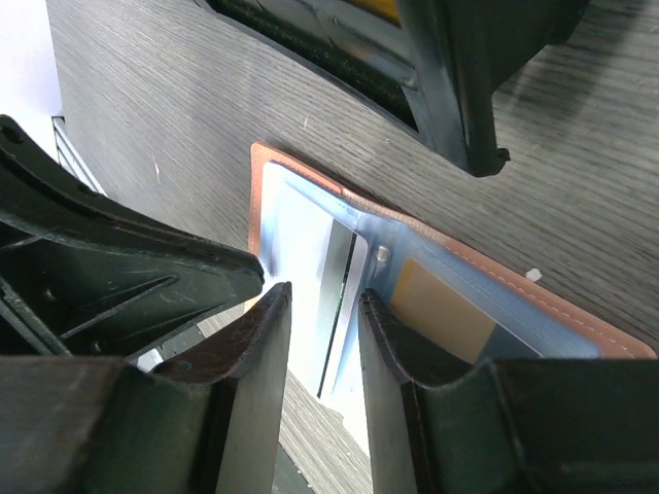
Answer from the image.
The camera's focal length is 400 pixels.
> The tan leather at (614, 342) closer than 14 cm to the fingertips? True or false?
true
